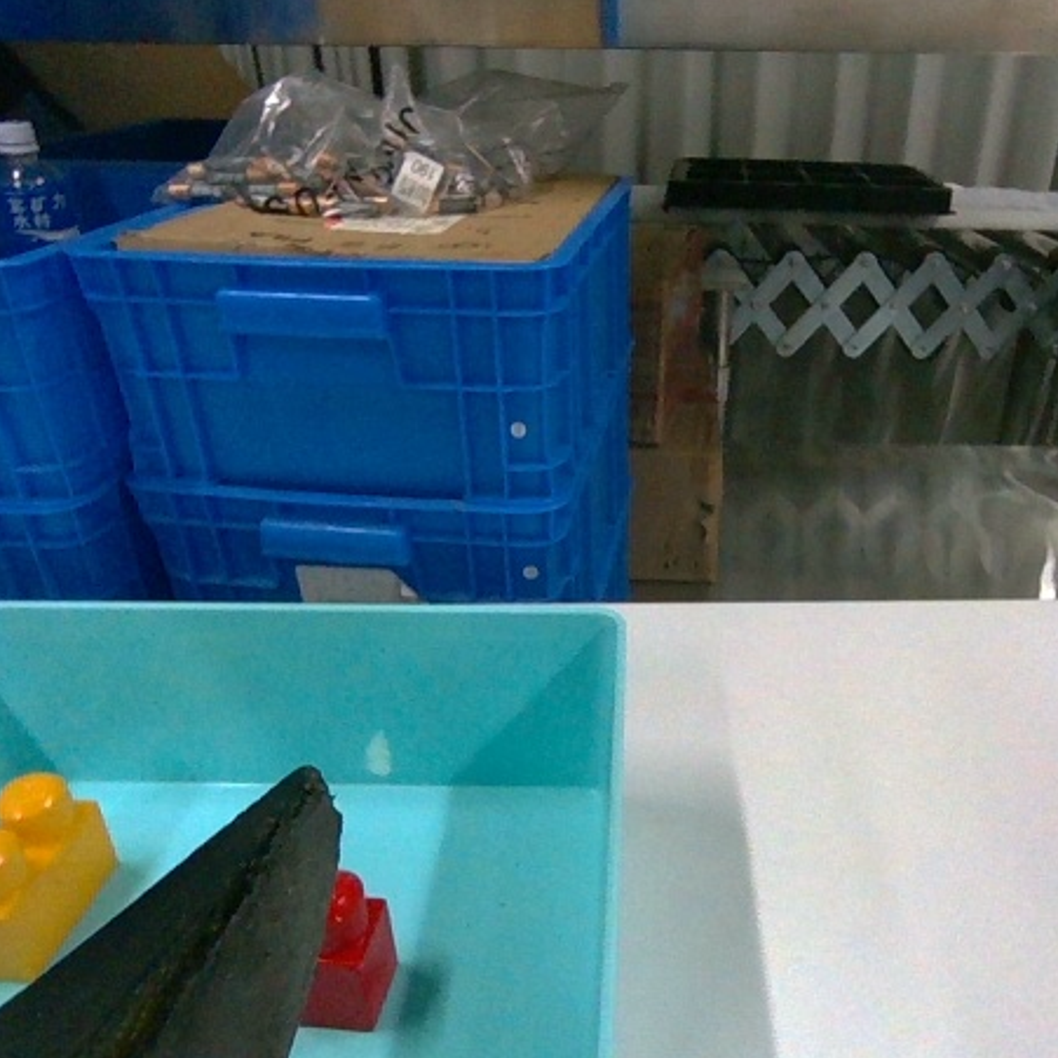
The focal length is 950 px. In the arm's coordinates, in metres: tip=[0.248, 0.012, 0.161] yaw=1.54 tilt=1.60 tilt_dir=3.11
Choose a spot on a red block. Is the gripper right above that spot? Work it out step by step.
Red block: pixel (357, 960)
Spot straight below the gripper: below the image
Gap right in the image ≈ -0.106 m
Gap up in the image ≈ 0.144 m
Image right, in the arm's axes = (cos(yaw), sin(yaw)) = (cos(1.54), sin(1.54)) = (0.031, 1.000)
Image up, in the arm's axes = (-sin(yaw), cos(yaw)) = (-1.000, 0.031)
Move = gap right * image right + gap up * image up = -0.106 * (0.031, 1.000) + 0.144 * (-1.000, 0.031) = (-0.147, -0.102) m
Goal = tip + move = (0.248, 0.012) + (-0.147, -0.102) = (0.101, -0.090) m
Distance to move = sqrt((-0.147)^2 + (-0.102)^2) = 0.179 m
Lined up (within 0.02 m)? 0.179 >= 0.02, so no
